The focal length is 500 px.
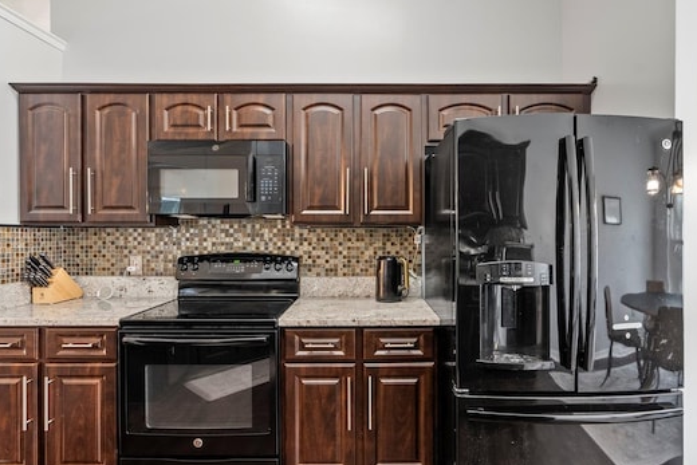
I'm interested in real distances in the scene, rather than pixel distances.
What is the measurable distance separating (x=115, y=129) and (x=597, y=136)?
2548 millimetres

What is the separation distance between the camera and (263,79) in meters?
3.27

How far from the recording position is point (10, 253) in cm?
288

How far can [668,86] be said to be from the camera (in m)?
2.08

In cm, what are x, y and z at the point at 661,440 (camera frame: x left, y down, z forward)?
(-124, 82, 194)

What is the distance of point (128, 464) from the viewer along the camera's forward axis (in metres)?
2.48

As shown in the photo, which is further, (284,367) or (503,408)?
(284,367)

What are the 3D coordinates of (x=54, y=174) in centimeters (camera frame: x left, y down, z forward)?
(169, -33, 296)

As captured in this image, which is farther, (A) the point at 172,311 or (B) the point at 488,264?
(A) the point at 172,311

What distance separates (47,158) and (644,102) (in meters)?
3.18

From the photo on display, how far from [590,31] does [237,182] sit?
7.16 feet

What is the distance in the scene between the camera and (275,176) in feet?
9.26

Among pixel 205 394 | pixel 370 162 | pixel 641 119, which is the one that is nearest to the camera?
pixel 641 119

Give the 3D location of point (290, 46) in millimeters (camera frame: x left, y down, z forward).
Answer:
(376, -1209, 3266)

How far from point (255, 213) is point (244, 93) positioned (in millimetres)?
715

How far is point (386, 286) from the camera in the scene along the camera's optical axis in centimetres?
292

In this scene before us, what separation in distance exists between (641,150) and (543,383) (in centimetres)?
99

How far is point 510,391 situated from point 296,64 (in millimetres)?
2364

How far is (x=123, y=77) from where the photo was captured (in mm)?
3300

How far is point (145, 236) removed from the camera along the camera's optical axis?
3.26 m

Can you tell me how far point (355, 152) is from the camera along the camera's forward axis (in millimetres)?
2912

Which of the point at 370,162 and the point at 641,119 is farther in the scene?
the point at 370,162

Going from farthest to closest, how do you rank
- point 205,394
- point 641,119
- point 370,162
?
point 370,162, point 205,394, point 641,119
